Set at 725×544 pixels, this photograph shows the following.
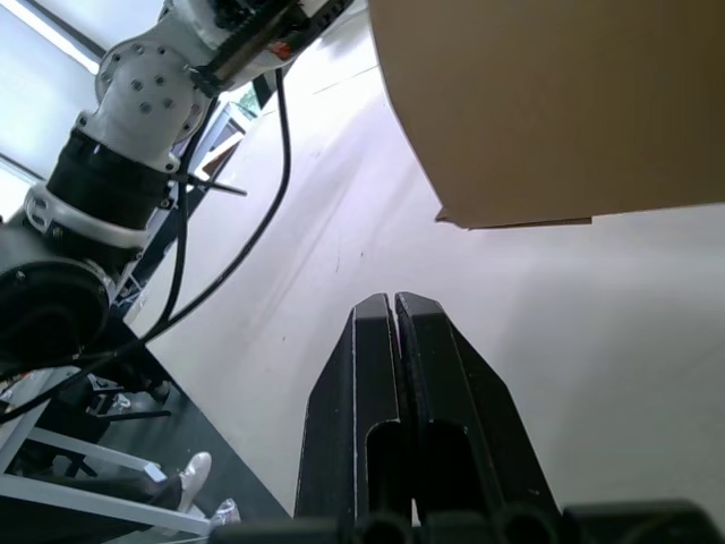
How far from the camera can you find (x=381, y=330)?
0.254 ft

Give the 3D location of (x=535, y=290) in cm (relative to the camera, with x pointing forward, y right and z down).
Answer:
(19.0, 7.6, 0.8)

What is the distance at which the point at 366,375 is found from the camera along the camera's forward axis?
0.069 m

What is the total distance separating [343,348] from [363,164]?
30.9cm

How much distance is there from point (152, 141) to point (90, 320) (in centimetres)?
10.7

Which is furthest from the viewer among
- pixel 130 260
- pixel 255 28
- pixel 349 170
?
pixel 349 170

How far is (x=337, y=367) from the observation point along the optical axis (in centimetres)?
7.3

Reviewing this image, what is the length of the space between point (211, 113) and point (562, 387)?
0.751 feet

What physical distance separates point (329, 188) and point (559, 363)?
10.43 inches

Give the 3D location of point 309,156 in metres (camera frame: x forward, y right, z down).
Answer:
(0.459, -0.048, -0.119)

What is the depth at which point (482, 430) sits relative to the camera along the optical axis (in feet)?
0.199

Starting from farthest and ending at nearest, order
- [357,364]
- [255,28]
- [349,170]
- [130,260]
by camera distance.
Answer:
1. [349,170]
2. [130,260]
3. [255,28]
4. [357,364]

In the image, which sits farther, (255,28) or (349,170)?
(349,170)

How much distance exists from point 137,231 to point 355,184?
0.166 metres

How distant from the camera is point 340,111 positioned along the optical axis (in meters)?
0.472

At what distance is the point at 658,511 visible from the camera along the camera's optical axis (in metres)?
0.049

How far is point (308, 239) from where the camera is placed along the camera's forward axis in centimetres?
36.5

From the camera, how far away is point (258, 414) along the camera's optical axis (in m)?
0.283

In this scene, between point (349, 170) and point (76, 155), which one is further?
point (349, 170)

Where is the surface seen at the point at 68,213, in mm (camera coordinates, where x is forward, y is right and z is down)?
(237, -155, -32)

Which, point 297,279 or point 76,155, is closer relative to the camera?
point 76,155

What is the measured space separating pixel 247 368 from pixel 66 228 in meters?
0.148

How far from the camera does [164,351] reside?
0.436 meters
